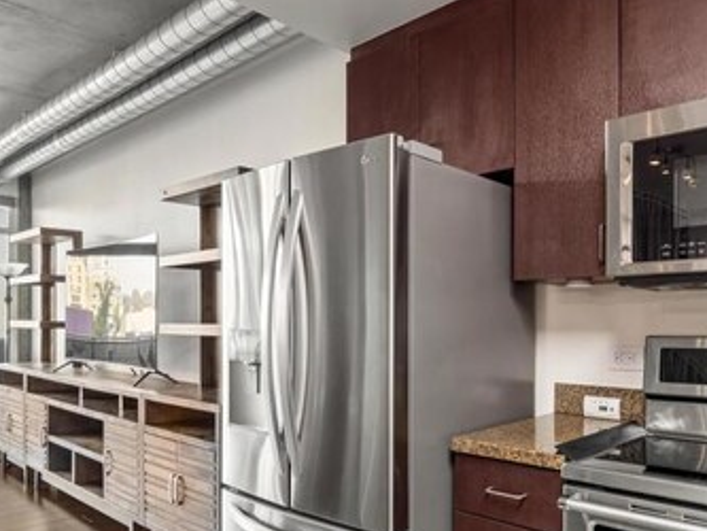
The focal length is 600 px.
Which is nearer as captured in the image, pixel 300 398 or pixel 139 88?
pixel 300 398

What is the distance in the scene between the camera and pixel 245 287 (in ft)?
6.99

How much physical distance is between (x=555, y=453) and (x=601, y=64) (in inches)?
47.2

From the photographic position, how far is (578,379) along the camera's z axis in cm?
216

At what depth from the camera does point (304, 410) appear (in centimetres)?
188

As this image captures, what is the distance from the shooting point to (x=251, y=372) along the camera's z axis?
82.1 inches

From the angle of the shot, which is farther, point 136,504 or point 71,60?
point 71,60

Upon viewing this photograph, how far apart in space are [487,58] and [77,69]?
3.39 m

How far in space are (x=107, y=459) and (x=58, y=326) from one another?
92.7 inches

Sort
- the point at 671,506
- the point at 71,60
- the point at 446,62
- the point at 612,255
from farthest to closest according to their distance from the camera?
the point at 71,60 > the point at 446,62 > the point at 612,255 > the point at 671,506

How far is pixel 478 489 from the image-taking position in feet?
5.68

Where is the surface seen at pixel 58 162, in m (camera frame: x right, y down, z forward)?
(-3.00, -1.01, 6.57)

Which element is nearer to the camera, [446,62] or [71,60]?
[446,62]

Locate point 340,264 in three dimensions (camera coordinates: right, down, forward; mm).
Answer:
(-34, 4, 1832)

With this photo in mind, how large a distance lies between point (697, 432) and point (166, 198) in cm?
305

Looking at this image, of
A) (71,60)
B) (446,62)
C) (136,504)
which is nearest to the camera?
(446,62)

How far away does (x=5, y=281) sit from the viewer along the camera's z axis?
6845 millimetres

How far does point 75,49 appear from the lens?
13.8 ft

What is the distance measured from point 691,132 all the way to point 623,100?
0.90 feet

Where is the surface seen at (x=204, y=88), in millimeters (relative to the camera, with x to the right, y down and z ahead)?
(-994, -1178, 4349)

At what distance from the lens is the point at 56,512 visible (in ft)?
14.0

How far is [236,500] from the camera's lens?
2139 mm

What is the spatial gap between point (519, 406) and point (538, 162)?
865mm
